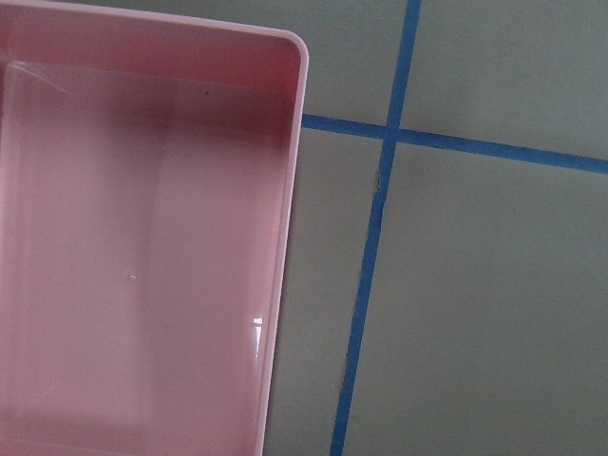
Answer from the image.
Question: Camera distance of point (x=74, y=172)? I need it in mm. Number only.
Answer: 339

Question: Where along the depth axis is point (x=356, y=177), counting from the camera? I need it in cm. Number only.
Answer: 33.8

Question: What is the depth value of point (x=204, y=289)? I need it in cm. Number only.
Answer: 34.6

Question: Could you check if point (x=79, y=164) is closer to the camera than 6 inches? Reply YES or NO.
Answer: NO

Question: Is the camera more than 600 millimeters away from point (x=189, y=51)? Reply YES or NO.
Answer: NO

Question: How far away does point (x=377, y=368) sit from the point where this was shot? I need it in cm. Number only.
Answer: 35.2

